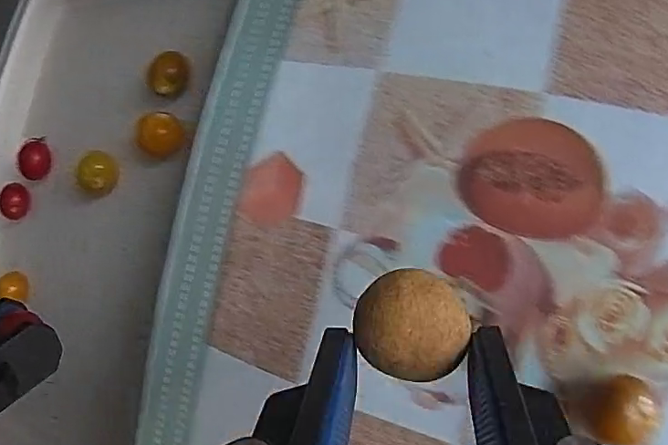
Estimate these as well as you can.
- Width of the small brown fruit at (410, 322) please. (Unit: centimeters) Return JSON.
- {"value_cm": 2.5}
